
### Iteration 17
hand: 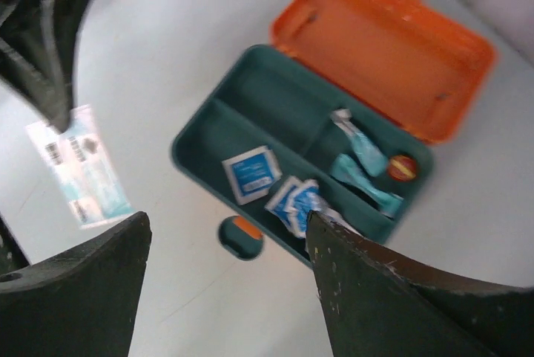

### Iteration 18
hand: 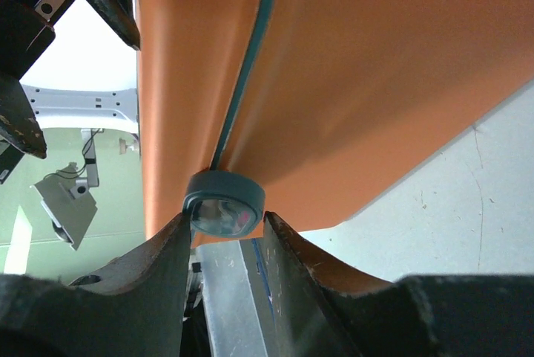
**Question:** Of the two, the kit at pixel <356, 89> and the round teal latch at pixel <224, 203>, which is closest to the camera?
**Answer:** the kit

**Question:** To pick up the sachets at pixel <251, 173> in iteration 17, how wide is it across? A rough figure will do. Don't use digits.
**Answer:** five centimetres

